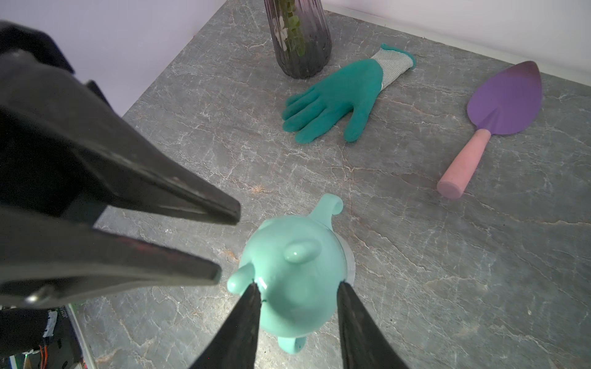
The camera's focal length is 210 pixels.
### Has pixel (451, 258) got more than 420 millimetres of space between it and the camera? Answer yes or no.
no

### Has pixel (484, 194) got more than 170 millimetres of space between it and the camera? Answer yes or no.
yes

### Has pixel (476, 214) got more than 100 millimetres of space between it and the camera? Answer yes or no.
yes

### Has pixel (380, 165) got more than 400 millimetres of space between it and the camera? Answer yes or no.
no

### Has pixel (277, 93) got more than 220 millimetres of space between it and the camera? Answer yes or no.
yes

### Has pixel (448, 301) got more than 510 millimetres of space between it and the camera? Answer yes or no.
no

